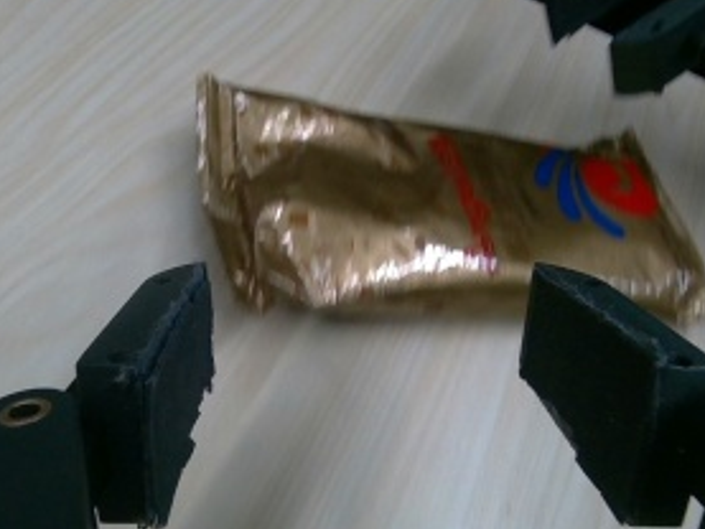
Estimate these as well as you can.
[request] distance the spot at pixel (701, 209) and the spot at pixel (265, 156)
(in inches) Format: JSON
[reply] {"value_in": 8.3}
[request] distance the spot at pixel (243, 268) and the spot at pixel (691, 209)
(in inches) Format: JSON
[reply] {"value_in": 8.6}
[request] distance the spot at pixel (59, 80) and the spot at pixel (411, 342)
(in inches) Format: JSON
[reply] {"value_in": 6.9}
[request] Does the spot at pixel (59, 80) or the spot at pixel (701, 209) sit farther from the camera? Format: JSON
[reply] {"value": "spot at pixel (701, 209)"}
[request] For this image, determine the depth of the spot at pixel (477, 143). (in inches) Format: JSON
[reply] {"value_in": 8.8}
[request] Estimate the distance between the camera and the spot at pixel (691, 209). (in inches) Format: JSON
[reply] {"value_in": 10.6}
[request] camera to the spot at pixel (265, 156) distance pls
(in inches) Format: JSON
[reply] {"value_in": 7.5}
